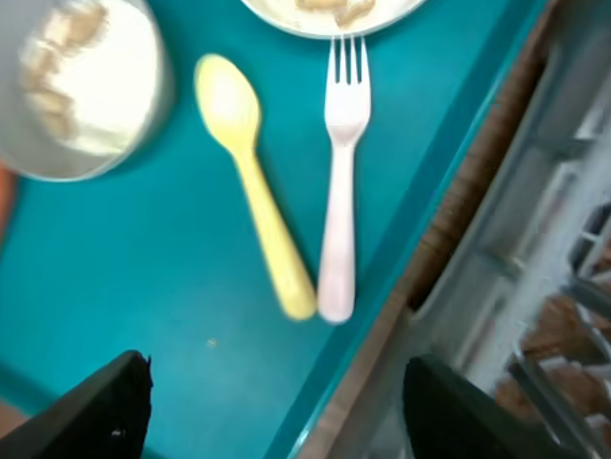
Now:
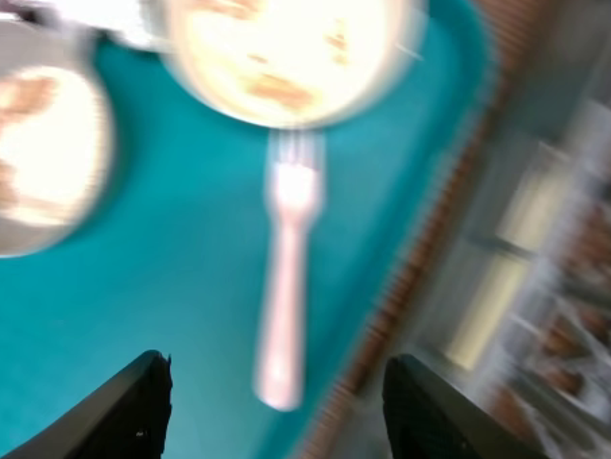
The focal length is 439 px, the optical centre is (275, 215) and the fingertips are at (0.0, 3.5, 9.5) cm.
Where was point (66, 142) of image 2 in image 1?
[122, 71]
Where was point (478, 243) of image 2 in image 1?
[541, 154]
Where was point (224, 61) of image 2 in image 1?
out of view
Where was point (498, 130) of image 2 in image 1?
[560, 25]
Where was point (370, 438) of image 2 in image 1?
[423, 345]
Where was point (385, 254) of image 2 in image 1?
[440, 173]
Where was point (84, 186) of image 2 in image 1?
[139, 114]
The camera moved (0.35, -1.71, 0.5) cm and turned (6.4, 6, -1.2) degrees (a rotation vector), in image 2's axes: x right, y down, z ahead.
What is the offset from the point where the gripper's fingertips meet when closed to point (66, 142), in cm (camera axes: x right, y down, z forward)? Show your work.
Same point in image 1: (122, 71)
Lens distortion: small
With the camera's turn undone = (122, 71) rotated by (-6.4, -6, 1.2) degrees = (77, 115)
Shift in y = 115 - 142 = -27 px
Pixels from centre = 115 - 215 = -100 px
Depth = (focal length * move down - pixels from centre * move ahead) / shift = (439 * (-1.71) - (-100) * 0.5) / (-27) = (-750.69 - (-50)) / (-27) = -700.69 / (-27) = 26.0 cm
Right of the camera = (x - centre x) * depth / focal length = (66 - 275) * 26.0 / 439 = -12.4 cm
Down from the camera = (y - centre y) * depth / focal length = (142 - 215) * 26.0 / 439 = -4.3 cm
From the fingertips = (right, down, depth) - fingertips = (-12.4, -4.3, 26.0) - (0.0, 3.5, 9.5) = (-12.4, -7.8, 16.5) cm
Would the fingertips close on that exact spot? no
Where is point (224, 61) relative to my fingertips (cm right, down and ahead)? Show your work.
Same point in image 1: out of view, so can't triangulate
Depth: about 23.2 cm
Right of the camera = (x - centre x) * depth / focal length = (224 - 275) * 23.2 / 439 = -2.7 cm
Down from the camera = (y - centre y) * depth / focal length = (61 - 215) * 23.2 / 439 = -8.1 cm
From the fingertips = (right, down, depth) - fingertips = (-2.7, -8.1, 23.2) - (0.0, 3.5, 9.5) = (-2.7, -11.6, 13.7) cm
Would the fingertips close on that exact spot? no
